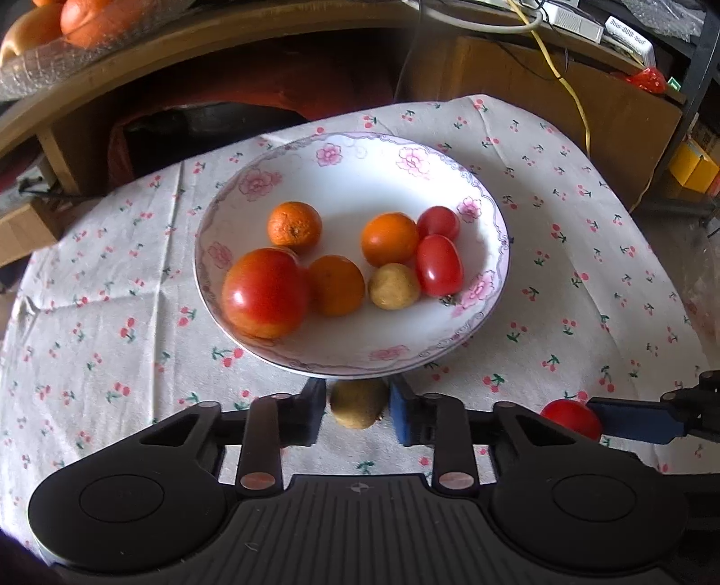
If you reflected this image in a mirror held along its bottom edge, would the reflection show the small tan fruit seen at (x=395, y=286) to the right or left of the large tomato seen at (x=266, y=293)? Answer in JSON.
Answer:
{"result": "right"}
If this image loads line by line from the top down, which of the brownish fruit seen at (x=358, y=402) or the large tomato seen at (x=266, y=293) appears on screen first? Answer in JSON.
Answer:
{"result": "the large tomato"}
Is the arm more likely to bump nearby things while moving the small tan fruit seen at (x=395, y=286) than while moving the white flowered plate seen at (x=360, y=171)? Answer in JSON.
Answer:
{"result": "no"}
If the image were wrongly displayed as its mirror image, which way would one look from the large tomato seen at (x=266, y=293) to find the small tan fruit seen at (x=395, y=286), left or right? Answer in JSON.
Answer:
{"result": "left"}
